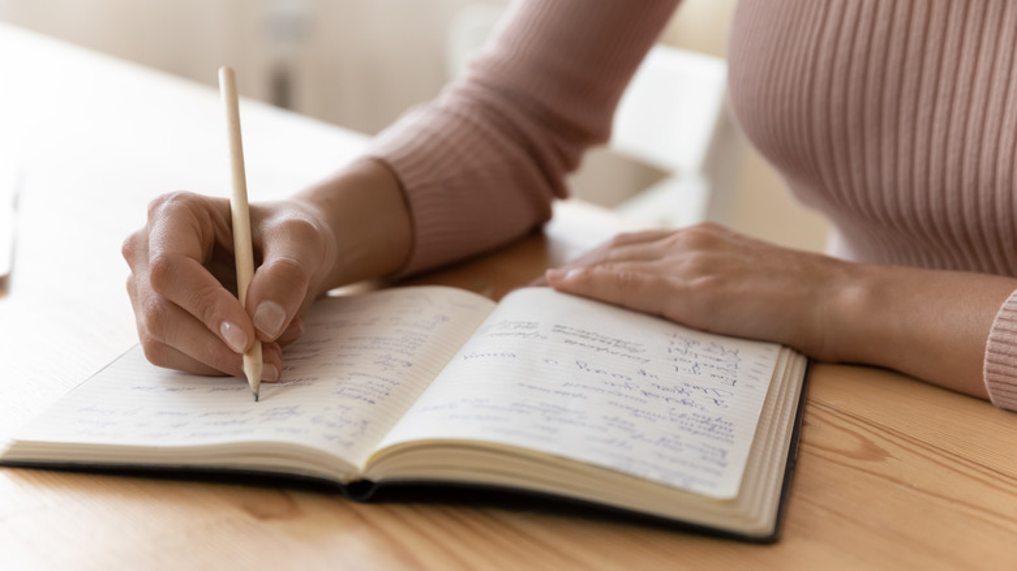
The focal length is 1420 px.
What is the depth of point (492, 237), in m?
0.904
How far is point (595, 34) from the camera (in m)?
0.929
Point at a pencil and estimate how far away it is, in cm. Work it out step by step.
Position in the image: (240, 218)
Endpoints: (227, 67), (256, 400)
Size in pixels = sqrt((256 - 227)^2 + (400 - 67)^2) = 334 px
Physical size: about 16.5 cm
Depth = focal length * physical size / size in pixels = 1420 * 16.5 / 334 = 70.1 cm
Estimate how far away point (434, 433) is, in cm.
59.9
